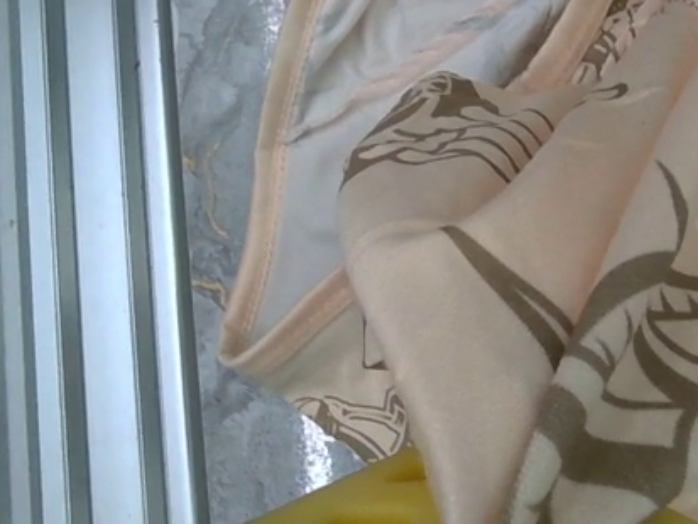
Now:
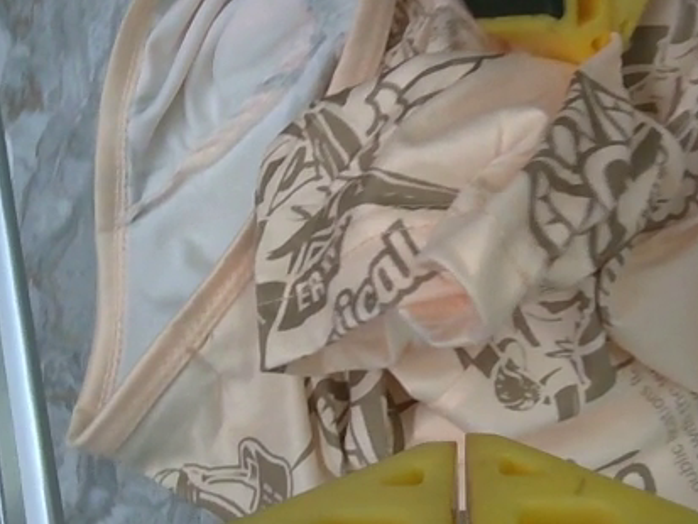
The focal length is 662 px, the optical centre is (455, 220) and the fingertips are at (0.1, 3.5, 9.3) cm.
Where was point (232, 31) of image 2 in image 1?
out of view
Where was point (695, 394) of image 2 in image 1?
out of view
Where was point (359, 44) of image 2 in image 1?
[584, 4]
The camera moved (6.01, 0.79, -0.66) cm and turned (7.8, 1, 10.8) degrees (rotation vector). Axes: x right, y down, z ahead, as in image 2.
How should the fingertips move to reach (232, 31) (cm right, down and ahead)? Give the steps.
Same point in image 1: out of view, so can't triangulate
Estimated depth ≈ 25.2 cm
Right of the camera = (x − centre x) × depth ÷ focal length = (232 − 455) × 25.2 ÷ 662 = -8.5 cm
Down from the camera = (y − centre y) × depth ÷ focal length = (31 − 220) × 25.2 ÷ 662 = -7.2 cm
From the fingertips = (right, down, depth) − fingertips = (-8.5, -7.2, 25.2) − (0.1, 3.5, 9.3) = (-8.6, -10.7, 15.9) cm
Is that point where the fingertips would close? no
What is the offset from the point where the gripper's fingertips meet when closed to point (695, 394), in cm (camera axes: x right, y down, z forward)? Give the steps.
Same point in image 1: out of view, so can't triangulate
Estimated depth ≈ 20.9 cm
Right of the camera = (x − centre x) × depth ÷ focal length = (695 − 455) × 20.9 ÷ 662 = 7.6 cm
Down from the camera = (y − centre y) × depth ÷ focal length = (394 − 220) × 20.9 ÷ 662 = 5.5 cm
From the fingertips = (right, down, depth) − fingertips = (7.6, 5.5, 20.9) − (0.1, 3.5, 9.3) = (7.5, 2.0, 11.6) cm
Is that point where the fingertips would close? no
